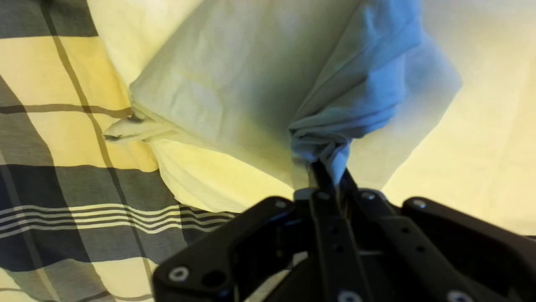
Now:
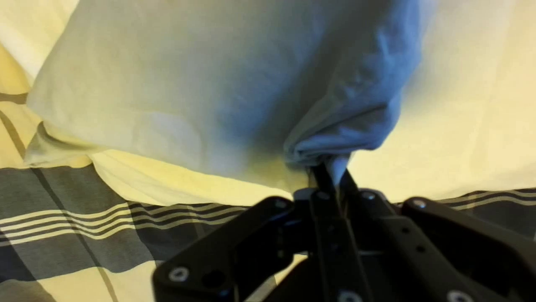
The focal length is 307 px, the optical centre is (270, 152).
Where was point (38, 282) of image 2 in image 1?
[92, 264]
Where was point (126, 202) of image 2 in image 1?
[178, 204]
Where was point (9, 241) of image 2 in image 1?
[76, 226]
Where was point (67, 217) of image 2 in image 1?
[127, 211]
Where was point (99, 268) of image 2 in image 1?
[144, 258]
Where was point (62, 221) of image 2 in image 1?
[122, 214]
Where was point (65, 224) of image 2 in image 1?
[124, 217]
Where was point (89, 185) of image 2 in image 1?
[152, 187]
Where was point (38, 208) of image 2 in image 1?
[105, 201]
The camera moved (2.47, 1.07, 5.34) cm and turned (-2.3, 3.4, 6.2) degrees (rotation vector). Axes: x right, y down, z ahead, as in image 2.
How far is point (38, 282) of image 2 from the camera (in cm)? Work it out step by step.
Match in image 1: (92, 264)
Lens distortion: small
With the camera's turn undone = (92, 264) rotated by (2.3, -3.4, -6.2) degrees = (83, 274)
Shift in x = 83 - 38 = 45 px
Pixels from centre = 83 - 270 = -187 px
Depth = (focal length × move right - pixels from centre × move ahead) / shift = (307 × 2.47 - (-187) × 5.34) / 45 = (758.29 - (-998.58)) / 45 = 1756.87 / 45 = 39.0 cm
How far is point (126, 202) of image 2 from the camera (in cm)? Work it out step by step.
Match in image 1: (178, 204)
Lens distortion: small
With the camera's turn undone = (178, 204) rotated by (2.3, -3.4, -6.2) degrees = (164, 203)
Shift in x = 164 - 126 = 38 px
Pixels from centre = 164 - 270 = -106 px
Depth = (focal length × move right - pixels from centre × move ahead) / shift = (307 × 2.47 - (-106) × 5.34) / 38 = (758.29 - (-566.04)) / 38 = 1324.33 / 38 = 34.9 cm
